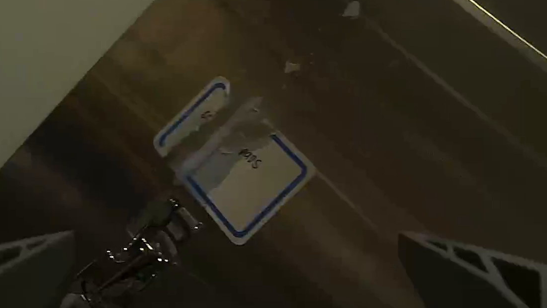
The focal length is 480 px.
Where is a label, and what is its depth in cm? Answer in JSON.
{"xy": [213, 97], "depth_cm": 28.9}
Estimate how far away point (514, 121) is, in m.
0.229
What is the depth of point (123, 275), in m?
0.268
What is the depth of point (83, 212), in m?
0.292
